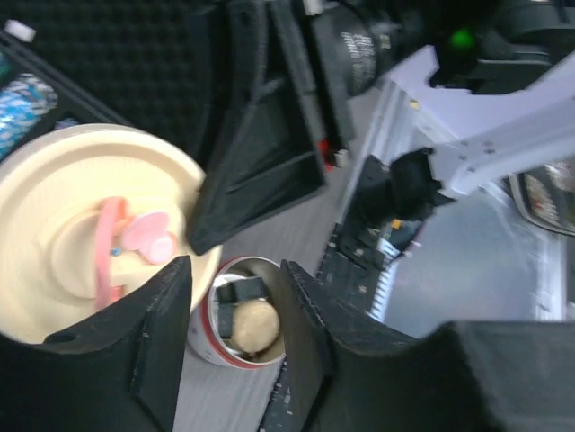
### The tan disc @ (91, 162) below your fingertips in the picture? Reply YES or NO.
NO.

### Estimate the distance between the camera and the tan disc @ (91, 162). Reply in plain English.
It's about 16.9 cm away.

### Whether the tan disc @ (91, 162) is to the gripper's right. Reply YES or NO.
NO

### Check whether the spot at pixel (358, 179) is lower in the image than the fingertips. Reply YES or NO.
NO.

